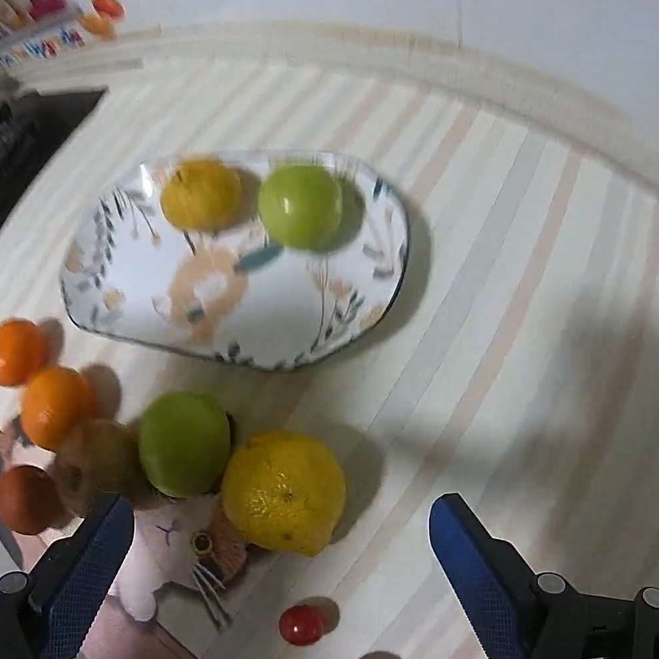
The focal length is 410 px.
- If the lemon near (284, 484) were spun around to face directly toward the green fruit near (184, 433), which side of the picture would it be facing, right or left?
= left
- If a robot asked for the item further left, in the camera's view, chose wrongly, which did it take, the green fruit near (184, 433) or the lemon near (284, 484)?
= the lemon
